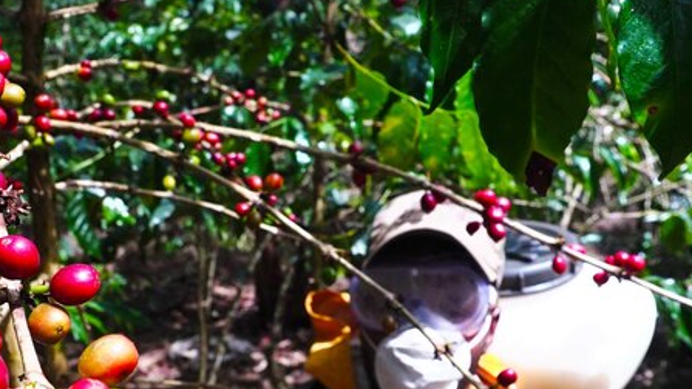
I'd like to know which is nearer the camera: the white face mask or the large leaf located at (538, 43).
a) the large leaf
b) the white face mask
a) the large leaf
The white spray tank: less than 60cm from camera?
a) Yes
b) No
b) No
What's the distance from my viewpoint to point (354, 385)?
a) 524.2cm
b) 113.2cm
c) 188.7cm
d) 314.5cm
b) 113.2cm
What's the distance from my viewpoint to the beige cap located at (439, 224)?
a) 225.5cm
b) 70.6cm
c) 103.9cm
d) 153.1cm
c) 103.9cm
